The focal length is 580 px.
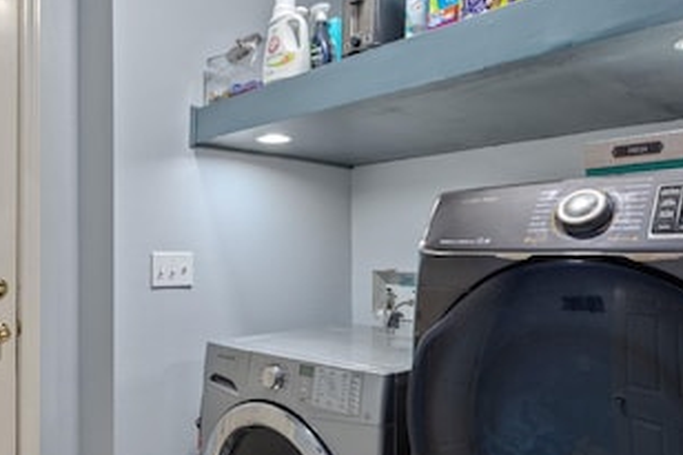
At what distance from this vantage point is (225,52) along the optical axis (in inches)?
80.4

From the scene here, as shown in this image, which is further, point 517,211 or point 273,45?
point 273,45

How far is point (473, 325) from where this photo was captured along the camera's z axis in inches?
42.8

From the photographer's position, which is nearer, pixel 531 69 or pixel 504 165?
pixel 531 69

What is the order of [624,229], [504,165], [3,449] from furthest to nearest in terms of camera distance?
[504,165]
[3,449]
[624,229]

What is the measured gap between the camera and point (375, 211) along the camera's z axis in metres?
2.40

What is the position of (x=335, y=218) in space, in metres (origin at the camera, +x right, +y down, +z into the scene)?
(-0.04, -0.03, 2.41)

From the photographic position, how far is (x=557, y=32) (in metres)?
1.16

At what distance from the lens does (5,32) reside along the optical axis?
5.61ft

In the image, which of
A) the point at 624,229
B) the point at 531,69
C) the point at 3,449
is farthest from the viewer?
the point at 3,449

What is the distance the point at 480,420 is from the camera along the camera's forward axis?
1.08 m

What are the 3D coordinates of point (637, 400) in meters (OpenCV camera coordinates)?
(0.42, 0.26, 0.93)

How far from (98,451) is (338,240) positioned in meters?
1.21

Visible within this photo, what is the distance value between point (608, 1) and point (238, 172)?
1.27 meters

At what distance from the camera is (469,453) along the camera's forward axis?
1.09m

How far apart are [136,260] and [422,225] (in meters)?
1.06

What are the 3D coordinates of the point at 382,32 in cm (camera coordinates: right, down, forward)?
(9, -50, 156)

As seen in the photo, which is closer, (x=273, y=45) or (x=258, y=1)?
(x=273, y=45)

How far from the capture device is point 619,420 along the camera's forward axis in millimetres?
943

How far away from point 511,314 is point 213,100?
1244 millimetres

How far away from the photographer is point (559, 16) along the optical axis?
1156mm

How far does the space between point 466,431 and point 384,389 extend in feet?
0.73

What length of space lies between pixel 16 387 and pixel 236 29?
4.71ft
